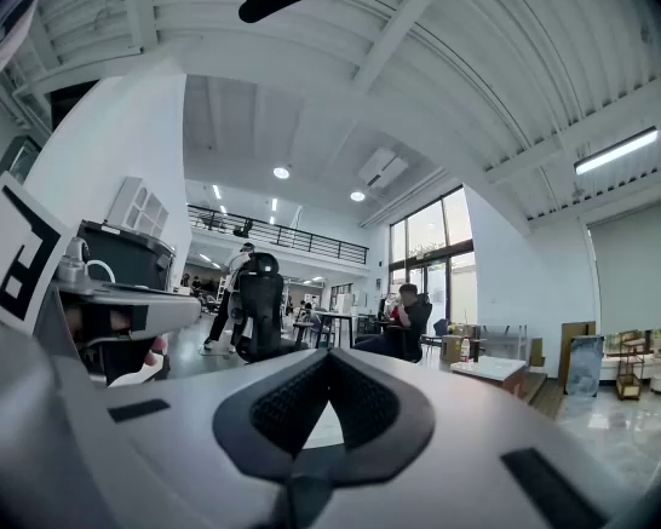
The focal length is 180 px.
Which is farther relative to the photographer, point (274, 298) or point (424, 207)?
point (424, 207)

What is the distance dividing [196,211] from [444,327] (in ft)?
26.939

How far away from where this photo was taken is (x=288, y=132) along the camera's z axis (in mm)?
4561

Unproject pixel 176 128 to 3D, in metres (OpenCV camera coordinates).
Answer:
(-2.385, -2.084, 1.916)

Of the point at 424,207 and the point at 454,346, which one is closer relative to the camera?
the point at 454,346

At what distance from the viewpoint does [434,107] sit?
1184 millimetres

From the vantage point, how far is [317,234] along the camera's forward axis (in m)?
6.744

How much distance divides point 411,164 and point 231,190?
603.7cm

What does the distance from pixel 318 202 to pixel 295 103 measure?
3.451 m

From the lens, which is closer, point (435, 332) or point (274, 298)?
point (274, 298)

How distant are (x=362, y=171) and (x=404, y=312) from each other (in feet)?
15.261

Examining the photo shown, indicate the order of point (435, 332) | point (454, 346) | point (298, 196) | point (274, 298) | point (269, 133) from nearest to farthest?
point (274, 298)
point (454, 346)
point (435, 332)
point (269, 133)
point (298, 196)

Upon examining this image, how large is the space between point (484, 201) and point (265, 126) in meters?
5.987

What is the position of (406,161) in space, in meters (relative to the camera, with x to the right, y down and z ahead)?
(2.264, -3.059, 4.811)

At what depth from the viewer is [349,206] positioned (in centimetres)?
699.6

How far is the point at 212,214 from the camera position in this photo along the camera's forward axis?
568.3cm

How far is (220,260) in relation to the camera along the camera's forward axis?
575.3cm

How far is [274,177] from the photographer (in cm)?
589.1

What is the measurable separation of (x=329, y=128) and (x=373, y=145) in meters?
1.320

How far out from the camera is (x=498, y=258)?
284.6 centimetres

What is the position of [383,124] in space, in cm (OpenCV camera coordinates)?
(43.7, -115.3, 125.6)

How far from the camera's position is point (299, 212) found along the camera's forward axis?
6630 mm

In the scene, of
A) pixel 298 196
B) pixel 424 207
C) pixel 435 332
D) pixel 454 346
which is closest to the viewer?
pixel 454 346
